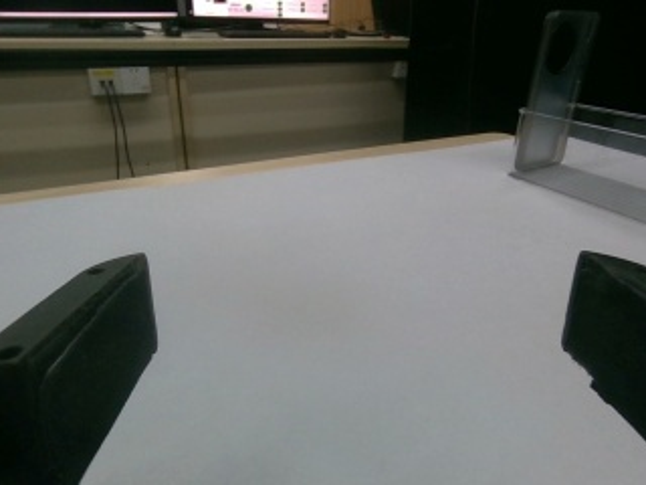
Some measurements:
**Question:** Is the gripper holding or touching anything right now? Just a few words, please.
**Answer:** Nothing, it's empty

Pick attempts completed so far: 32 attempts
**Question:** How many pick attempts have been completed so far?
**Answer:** So far, 32 pick attempts have been completed.

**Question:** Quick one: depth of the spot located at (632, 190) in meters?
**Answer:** 0.459 metres

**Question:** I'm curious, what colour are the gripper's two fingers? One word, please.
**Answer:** Black

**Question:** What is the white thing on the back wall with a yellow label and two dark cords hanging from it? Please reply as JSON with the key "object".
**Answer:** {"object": "power outlet"}

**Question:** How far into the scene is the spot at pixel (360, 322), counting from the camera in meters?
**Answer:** 0.256 metres

